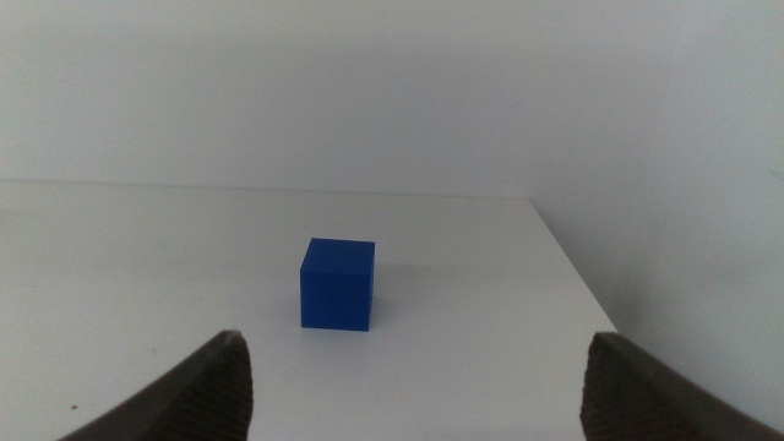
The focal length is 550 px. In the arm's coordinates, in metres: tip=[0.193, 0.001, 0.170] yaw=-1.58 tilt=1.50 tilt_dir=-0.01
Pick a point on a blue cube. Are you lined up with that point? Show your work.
Blue cube: at (336, 271)
Spot straight below the gripper: below the picture
Offset right in the picture ≈ -0.038 m
Offset up in the picture ≈ 0.248 m
Picture right, in the arm's axes = (cos(yaw), sin(yaw)) = (cos(-1.58), sin(-1.58)) = (-0.009, -1.000)
Picture up, in the arm's axes = (-sin(yaw), cos(yaw)) = (1.000, -0.009)
Move = offset right × picture right + offset up × picture up = -0.038 × (-0.009, -1.000) + 0.248 × (1.000, -0.009) = (0.248, 0.036) m
New position = tip + move = (0.193, 0.001) + (0.248, 0.036) = (0.441, 0.037) m
Distance to move = √(0.248² + 0.036²) = 0.251 m
Lined up (within 0.02 m)? 0.251 ≥ 0.02, so no
